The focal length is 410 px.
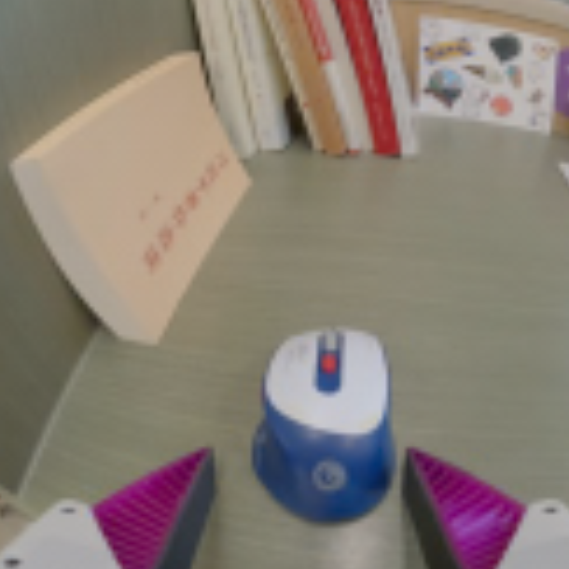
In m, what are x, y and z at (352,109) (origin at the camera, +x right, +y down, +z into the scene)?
(0.070, -0.188, 0.405)

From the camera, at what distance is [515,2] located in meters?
0.384

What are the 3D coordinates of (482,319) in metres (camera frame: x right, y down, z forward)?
(0.135, 0.023, 0.256)

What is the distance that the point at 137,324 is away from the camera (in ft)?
0.858

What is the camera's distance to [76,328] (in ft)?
0.860

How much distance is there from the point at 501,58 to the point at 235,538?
614mm

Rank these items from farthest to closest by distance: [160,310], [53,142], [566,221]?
[566,221] → [160,310] → [53,142]

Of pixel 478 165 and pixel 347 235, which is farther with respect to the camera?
pixel 478 165

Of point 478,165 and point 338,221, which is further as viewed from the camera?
point 478,165

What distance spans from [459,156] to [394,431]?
350 mm

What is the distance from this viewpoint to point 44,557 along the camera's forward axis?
2.67 inches

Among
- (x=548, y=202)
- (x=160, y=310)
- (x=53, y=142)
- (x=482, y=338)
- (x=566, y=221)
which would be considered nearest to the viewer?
(x=53, y=142)

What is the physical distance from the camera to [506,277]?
0.281m

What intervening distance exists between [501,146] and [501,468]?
0.414 metres

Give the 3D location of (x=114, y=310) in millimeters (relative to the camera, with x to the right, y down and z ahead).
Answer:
(-114, 16, 257)

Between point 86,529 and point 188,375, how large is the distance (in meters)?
0.165

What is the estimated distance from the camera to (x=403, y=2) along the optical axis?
1.442 feet

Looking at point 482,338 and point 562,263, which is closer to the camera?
point 482,338

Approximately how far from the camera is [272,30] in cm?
37.6

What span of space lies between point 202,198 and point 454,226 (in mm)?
219

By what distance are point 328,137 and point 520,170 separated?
225 millimetres

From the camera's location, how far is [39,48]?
0.598 feet

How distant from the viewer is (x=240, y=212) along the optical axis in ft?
1.236
